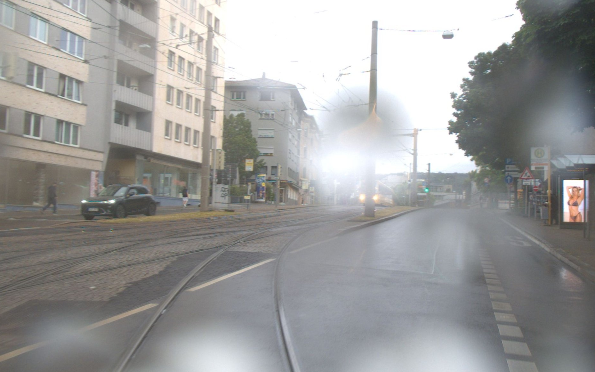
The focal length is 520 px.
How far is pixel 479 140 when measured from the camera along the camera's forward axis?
115ft

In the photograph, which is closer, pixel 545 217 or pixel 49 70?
pixel 545 217

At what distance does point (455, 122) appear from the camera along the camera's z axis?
35115 mm

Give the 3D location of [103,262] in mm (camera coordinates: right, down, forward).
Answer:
(-3668, 1373, 9806)

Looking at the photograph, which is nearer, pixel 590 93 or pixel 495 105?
pixel 590 93

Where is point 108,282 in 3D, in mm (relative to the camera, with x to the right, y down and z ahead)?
(-2870, 1399, 7874)

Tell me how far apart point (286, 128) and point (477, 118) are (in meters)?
47.5

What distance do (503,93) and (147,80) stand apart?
2630cm

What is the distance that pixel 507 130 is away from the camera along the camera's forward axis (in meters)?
33.3

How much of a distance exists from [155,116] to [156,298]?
116 ft

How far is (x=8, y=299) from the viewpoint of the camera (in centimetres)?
664

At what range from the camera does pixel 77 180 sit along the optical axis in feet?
119

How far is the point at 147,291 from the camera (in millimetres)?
7328

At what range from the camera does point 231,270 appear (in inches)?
364

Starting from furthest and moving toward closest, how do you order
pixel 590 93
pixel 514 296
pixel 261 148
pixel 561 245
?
1. pixel 261 148
2. pixel 561 245
3. pixel 590 93
4. pixel 514 296

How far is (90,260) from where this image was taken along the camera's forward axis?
1012 cm

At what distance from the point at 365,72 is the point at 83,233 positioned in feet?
55.1

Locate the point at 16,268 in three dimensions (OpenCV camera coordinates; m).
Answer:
(-4.93, 1.38, 9.14)

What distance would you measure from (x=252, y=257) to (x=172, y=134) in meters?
33.9

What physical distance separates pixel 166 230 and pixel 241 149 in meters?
55.0

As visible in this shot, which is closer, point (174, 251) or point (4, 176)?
point (174, 251)

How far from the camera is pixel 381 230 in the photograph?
19.8 meters

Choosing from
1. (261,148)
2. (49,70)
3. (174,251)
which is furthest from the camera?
(261,148)
